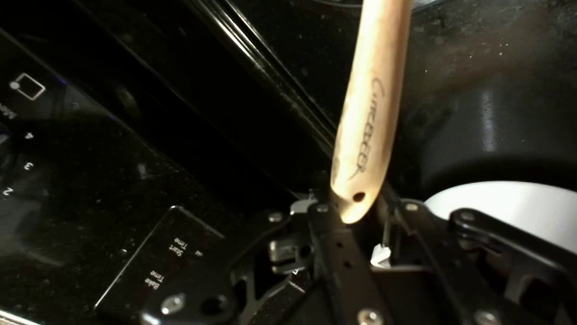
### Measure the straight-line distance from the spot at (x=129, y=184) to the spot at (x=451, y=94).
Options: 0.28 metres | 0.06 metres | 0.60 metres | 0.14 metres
0.28 metres

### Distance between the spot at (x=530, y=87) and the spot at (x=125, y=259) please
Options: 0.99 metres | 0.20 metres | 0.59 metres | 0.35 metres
0.35 metres

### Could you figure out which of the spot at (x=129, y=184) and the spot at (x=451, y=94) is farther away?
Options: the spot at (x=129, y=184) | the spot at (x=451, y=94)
the spot at (x=451, y=94)

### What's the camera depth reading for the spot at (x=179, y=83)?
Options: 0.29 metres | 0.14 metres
0.29 metres

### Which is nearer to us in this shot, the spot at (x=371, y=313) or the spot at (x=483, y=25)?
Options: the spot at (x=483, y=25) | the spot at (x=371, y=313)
the spot at (x=371, y=313)

